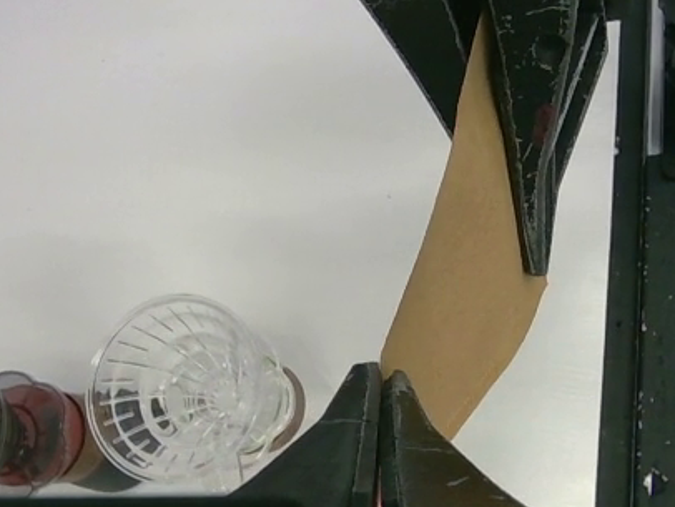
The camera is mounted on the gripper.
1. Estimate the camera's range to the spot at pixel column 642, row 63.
58.0 centimeters
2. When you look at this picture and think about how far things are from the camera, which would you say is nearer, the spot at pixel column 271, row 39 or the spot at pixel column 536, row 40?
The spot at pixel column 536, row 40
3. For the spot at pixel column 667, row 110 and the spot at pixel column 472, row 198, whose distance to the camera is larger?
The spot at pixel column 667, row 110
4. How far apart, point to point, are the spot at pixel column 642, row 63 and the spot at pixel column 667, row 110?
5.6 centimeters
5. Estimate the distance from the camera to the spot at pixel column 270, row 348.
58.1 centimeters
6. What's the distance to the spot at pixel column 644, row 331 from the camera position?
50.6 centimeters
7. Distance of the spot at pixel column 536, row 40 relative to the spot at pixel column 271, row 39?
57.0 centimeters
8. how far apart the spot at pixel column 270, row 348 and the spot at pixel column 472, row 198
43.8 centimeters
